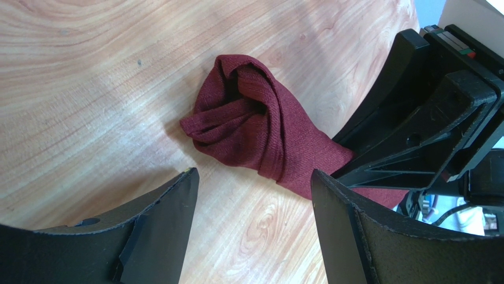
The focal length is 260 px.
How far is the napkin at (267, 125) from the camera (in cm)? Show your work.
True size ≈ 6.1 cm
Endpoints: (228, 165), (295, 97)
Apparent size = √((295 − 228)² + (165 − 97)²) = 95 px
Depth = focal length × true size ÷ apparent size = 260 × 6.1 ÷ 95 = 16.7 cm
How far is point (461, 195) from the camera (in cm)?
40.5
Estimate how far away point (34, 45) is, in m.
0.112
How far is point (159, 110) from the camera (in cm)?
15.0
